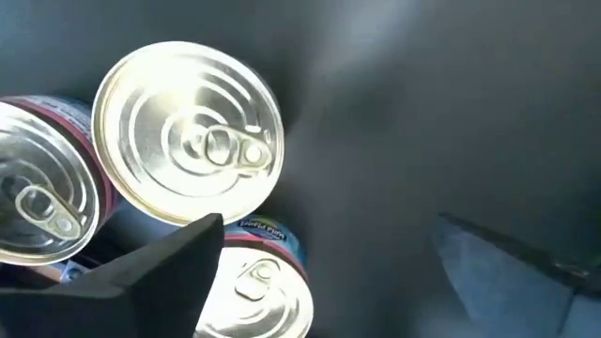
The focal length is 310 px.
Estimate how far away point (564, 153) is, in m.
0.192
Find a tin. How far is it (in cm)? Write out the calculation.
Position in the image: (57, 192)
Opposite edges: (58, 98), (58, 260)
Apparent size = 260 - 98 = 162 px
Physical size: about 8.2 cm
Distance = focal length * physical size / apparent size = 310 * 8.2 / 162 = 15.7 cm
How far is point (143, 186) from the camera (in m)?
0.146
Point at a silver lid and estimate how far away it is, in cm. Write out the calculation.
Position in the image: (189, 130)
Opposite edges: (93, 133), (283, 133)
Apparent size = 283 - 93 = 190 px
Physical size: about 8.5 cm
Distance = focal length * physical size / apparent size = 310 * 8.5 / 190 = 13.9 cm
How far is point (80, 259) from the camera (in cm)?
18.1
